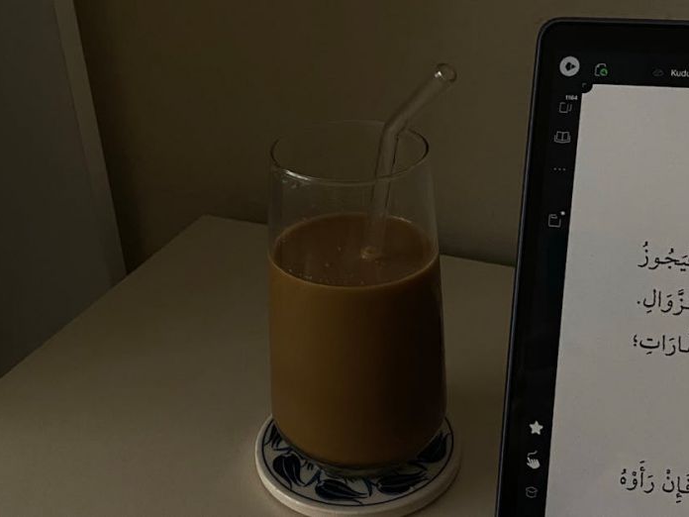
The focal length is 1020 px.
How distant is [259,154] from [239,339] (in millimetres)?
221

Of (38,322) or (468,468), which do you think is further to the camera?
(38,322)

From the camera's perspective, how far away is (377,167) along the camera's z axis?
610 millimetres

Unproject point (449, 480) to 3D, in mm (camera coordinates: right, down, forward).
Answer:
(66, 138, 633)

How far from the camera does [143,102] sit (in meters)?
0.97

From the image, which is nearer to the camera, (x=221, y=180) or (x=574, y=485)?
(x=574, y=485)

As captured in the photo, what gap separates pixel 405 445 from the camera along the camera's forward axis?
615mm

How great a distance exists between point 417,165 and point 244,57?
0.37m

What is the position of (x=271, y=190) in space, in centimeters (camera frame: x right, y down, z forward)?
(-4, -4, 60)

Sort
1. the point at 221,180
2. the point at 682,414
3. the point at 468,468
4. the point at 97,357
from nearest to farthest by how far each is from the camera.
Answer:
the point at 682,414 < the point at 468,468 < the point at 97,357 < the point at 221,180

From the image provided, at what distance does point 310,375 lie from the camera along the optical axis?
0.59 meters

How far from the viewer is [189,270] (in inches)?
35.3

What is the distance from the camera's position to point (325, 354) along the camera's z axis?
1.92ft

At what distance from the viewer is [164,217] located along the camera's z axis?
3.38 ft

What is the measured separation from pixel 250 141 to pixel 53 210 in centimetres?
22

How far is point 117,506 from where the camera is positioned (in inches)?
24.5

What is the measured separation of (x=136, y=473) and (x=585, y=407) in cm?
29

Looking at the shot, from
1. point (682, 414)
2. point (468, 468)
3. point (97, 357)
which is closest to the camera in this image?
point (682, 414)

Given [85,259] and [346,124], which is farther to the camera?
[85,259]

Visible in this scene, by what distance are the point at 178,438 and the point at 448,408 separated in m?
0.18

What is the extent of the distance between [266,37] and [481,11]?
197 millimetres

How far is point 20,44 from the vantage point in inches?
36.6

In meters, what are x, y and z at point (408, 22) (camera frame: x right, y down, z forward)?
(0.05, -0.19, 0.83)
